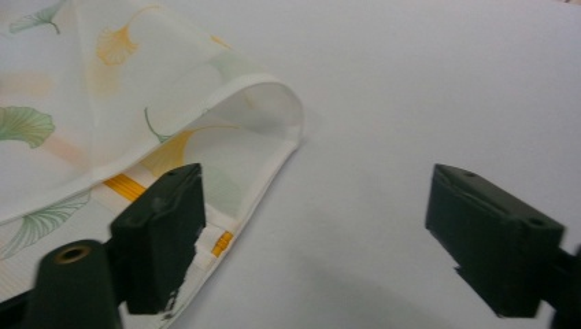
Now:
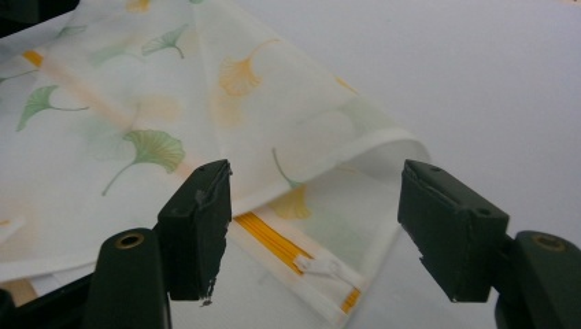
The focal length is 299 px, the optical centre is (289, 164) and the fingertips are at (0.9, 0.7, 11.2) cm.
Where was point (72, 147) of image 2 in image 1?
out of view
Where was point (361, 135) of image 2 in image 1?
[226, 82]
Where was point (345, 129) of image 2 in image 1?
[213, 79]
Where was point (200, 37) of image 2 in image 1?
[78, 11]
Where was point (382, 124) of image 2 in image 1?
[248, 70]
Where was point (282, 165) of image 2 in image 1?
[153, 122]
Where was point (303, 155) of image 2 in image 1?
[172, 109]
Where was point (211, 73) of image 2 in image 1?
[89, 45]
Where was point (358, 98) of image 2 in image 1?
[229, 50]
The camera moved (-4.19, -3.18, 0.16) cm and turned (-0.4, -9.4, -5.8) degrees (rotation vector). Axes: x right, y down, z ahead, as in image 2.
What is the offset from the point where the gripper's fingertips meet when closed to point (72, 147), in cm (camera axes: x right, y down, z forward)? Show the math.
Same point in image 1: out of view, so can't triangulate
Depth by eye ~ 22.6 cm
Right of the camera ~ -16.6 cm
Down from the camera ~ -1.3 cm
Offset = (right, down, depth) - fingertips = (-16.6, -1.3, 22.6) - (0.9, 0.7, 11.2) = (-17.5, -2.0, 11.4) cm
Between the fingers? no
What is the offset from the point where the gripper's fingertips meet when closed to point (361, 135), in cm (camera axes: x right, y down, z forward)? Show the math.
Same point in image 1: (226, 82)
Lens distortion: small
With the camera's turn undone = (226, 82) rotated by (0.4, 9.4, 5.8) degrees = (284, 78)
Disparity in x = 284 - 361 = -77 px
Pixels from centre = 284 - 289 = -5 px
Depth = (focal length * move right - pixels from centre * move ahead) / disparity = (299 * (-4.19) - (-5) * 0.16) / (-77) = (-1252.81 - (-0.8)) / (-77) = -1252.01 / (-77) = 16.3 cm
Right of the camera = (x - centre x) * depth / focal length = (361 - 289) * 16.3 / 299 = 3.9 cm
Down from the camera = (y - centre y) * depth / focal length = (135 - 164) * 16.3 / 299 = -1.6 cm
Offset = (right, down, depth) - fingertips = (3.9, -1.6, 16.3) - (0.9, 0.7, 11.2) = (3.0, -2.3, 5.1) cm
Between the fingers? no
